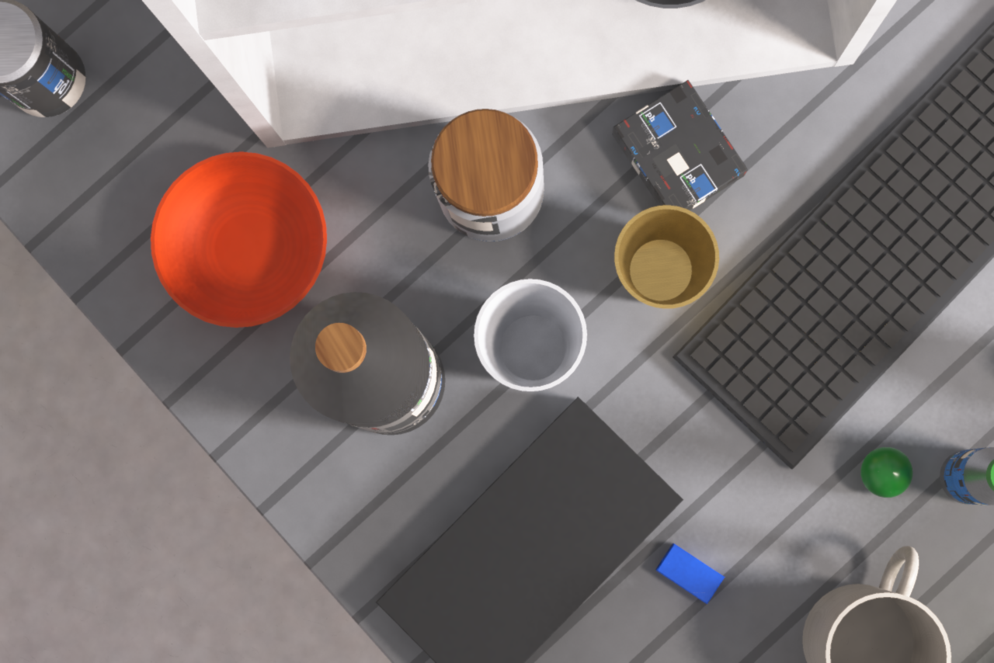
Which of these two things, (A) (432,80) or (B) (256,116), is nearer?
(B) (256,116)

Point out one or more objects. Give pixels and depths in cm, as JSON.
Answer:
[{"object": "bowl", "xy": [238, 239], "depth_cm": 132.9}, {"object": "box", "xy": [679, 149], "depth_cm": 129.6}]

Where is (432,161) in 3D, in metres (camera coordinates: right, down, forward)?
(-0.048, -0.127, 1.212)

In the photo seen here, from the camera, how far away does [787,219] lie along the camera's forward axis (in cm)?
131.7

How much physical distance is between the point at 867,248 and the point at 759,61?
6.88 inches

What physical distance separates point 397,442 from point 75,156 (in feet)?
1.177

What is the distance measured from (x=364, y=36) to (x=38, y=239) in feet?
1.040

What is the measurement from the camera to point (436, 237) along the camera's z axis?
1327 millimetres

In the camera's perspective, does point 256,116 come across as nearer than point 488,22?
Yes

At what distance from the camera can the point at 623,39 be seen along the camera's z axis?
1.321 metres

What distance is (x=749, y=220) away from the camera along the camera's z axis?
1318 mm

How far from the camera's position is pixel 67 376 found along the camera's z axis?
7.298 feet

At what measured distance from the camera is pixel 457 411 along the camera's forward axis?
131.2 cm

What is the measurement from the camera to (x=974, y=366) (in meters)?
1.299

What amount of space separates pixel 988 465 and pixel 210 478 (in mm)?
1274

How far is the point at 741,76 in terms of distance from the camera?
1319 mm

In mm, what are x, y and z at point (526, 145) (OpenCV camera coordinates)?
(22, -139, 1210)
